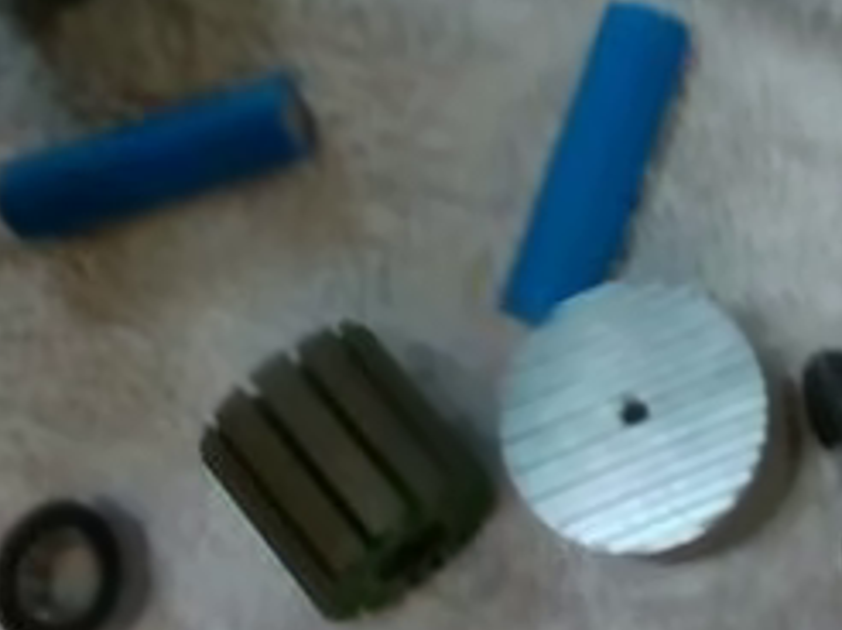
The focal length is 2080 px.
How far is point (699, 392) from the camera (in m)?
0.369
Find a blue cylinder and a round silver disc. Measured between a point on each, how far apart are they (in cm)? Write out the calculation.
Blue cylinder: at (638, 59), depth ~ 40.0 cm
Round silver disc: at (645, 419), depth ~ 37.1 cm
Offset across the image ~ 6.7 cm
Depth offset = 40.0 - 37.1 = 2.9 cm
Total distance = sqrt(offset across the image**2 + depth offset**2) = sqrt(6.7**2 + 2.9**2) = 7.3 cm
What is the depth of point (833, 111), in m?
0.401
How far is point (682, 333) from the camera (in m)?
0.373
